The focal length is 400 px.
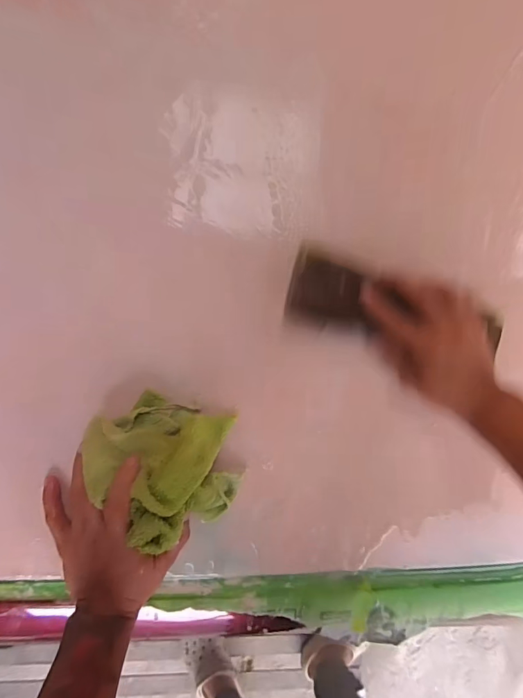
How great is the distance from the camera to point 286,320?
0.405 meters

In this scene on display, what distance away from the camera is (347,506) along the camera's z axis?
42.7 cm

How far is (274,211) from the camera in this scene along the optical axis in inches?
15.68

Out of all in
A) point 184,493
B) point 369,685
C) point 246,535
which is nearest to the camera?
point 184,493

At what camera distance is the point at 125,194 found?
39.1cm

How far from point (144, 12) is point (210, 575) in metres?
0.568

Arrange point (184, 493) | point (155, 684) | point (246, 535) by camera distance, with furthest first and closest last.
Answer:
point (155, 684) > point (246, 535) > point (184, 493)

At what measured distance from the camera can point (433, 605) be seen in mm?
460

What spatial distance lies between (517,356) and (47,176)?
0.511m

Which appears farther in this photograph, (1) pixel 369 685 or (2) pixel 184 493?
(1) pixel 369 685

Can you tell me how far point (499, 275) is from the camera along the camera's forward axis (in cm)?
43.7

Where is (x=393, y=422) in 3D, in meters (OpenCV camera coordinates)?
(0.143, 0.080, 0.432)

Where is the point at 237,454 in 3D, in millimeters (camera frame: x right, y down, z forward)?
(-24, 106, 403)

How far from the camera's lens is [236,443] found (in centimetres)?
40.2

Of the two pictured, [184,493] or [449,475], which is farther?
[449,475]

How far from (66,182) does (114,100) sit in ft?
0.292

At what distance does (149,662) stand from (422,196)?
1.265m

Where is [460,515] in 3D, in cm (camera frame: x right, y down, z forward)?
(22.3, 18.7, 44.9)

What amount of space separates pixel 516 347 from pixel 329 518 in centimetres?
27.4

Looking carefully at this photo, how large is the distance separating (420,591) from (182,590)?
0.880 feet

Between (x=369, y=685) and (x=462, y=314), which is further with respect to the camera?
(x=369, y=685)

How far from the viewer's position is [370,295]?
0.389 metres

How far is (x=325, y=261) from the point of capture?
392 millimetres
